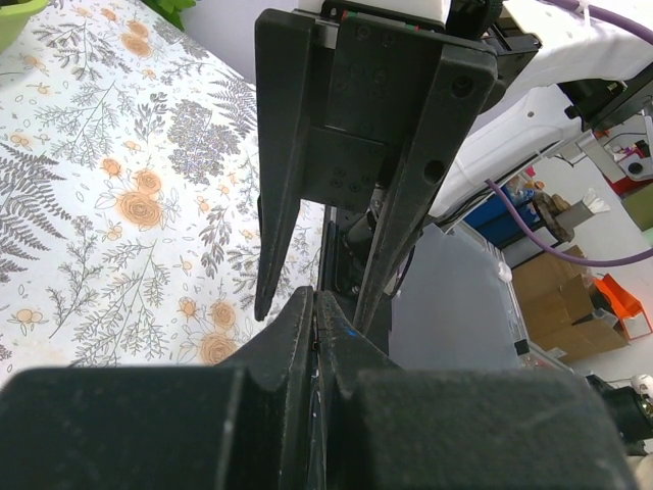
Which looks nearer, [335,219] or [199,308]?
[199,308]

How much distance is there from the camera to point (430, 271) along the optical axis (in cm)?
76.1

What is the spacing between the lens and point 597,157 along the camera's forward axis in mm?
746

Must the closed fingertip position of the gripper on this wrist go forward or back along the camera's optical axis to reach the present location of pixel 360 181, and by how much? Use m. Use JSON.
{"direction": "forward", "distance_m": 0.052}

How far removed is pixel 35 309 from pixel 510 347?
812mm

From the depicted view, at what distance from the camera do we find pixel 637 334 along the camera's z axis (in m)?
1.963

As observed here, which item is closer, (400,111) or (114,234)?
(400,111)

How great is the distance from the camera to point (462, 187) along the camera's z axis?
0.497 meters

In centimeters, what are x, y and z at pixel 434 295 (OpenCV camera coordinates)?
(20.9, 8.4, 72.3)

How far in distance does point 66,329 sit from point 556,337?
2.197 meters

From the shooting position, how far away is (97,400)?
0.107ft

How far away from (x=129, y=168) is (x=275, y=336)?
40.9 cm

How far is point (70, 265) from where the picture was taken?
345 millimetres

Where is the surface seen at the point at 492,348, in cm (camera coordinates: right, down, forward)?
(33.2, 19.1, 76.1)

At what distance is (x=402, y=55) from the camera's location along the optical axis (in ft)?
0.488

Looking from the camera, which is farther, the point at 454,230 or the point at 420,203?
the point at 454,230

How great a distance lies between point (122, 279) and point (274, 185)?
0.267 metres

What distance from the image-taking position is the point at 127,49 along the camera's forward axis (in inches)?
21.01

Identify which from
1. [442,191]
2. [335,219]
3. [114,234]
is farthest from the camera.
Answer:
[335,219]

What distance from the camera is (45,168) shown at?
375mm

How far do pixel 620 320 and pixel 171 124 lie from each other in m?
2.237

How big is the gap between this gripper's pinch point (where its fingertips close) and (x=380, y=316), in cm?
45.3

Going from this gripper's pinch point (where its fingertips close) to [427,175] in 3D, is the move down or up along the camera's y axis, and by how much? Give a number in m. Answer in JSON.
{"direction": "up", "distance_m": 0.048}

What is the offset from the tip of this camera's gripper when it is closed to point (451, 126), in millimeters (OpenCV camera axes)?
(52, -64, 2)

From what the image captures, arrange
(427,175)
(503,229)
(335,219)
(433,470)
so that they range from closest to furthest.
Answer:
(433,470)
(427,175)
(335,219)
(503,229)

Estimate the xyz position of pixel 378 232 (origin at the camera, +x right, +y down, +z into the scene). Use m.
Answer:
(0.026, -0.007, 0.173)

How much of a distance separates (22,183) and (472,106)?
384mm
